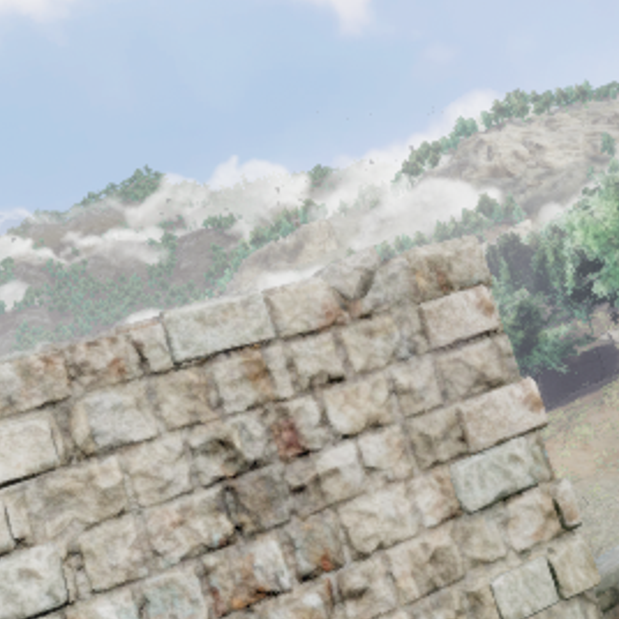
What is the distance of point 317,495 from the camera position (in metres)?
5.42

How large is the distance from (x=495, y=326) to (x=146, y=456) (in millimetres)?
2908

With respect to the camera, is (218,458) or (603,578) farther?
(603,578)

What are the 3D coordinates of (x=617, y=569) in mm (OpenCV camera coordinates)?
(4520, 3787, 10771)

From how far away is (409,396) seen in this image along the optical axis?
577 cm

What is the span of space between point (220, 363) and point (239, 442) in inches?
22.4

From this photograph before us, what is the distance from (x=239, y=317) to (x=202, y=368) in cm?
45

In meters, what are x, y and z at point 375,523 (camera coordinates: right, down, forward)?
(0.50, 1.56, 5.50)

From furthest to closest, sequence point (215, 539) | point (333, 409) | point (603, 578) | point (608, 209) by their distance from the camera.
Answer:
1. point (608, 209)
2. point (603, 578)
3. point (333, 409)
4. point (215, 539)

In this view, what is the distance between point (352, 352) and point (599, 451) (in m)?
38.0

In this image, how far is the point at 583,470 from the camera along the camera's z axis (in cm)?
3844

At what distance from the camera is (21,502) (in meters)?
4.89

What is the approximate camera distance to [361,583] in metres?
5.39

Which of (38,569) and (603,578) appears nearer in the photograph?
(38,569)

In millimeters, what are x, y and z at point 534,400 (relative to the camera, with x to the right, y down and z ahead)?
(1858, 748, 6014)

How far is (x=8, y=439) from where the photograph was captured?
489 centimetres

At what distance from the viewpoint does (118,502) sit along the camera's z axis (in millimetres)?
5043

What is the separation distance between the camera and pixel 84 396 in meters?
5.11

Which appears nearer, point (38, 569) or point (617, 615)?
point (38, 569)

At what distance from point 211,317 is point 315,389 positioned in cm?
94

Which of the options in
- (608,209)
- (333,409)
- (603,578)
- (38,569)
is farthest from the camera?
(608,209)

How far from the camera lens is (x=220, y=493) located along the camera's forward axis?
5236mm

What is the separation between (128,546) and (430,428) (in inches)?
91.9
